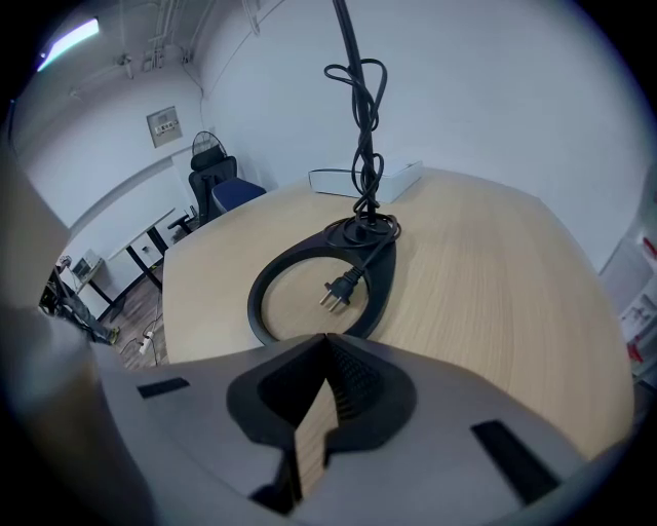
### Find the depth of the plug at pixel <338, 292>. No need to be exact.
Around 6 inches.

### Out of the spot at <437, 241> and the stem at pixel <362, 135>, which is closer in?
The stem at pixel <362, 135>.

### What's the depth to the spot at <292, 248>? No need to be exact.
Around 8 inches.

### Can you measure the plug at pixel <338, 292> to the stem at pixel <362, 135>? No need to be exact.
Around 6 inches.

### Which one is farther, camera-wise: the spot at <201, 329> or the spot at <437, 144>?
The spot at <437, 144>.

### whats closer to the camera the spot at <381, 126> or the spot at <229, 310>
The spot at <229, 310>.

### How far is the spot at <437, 241> located from the spot at <437, 144>? No need to be exact.
Around 27 inches.

